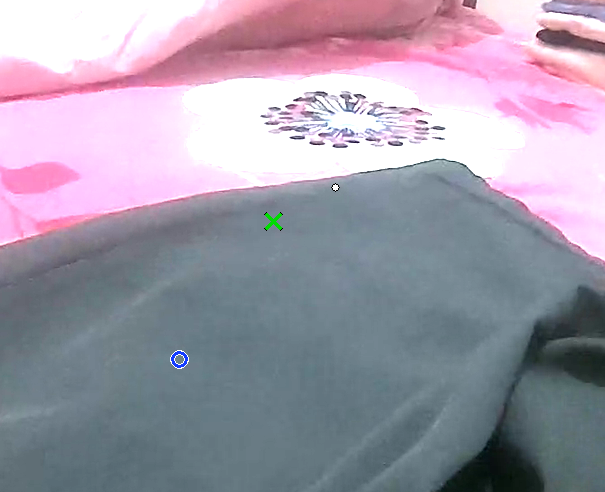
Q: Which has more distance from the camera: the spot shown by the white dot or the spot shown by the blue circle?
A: spot shown by the white dot
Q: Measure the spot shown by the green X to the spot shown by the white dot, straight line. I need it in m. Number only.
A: 0.048
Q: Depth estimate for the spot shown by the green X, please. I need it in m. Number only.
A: 0.299
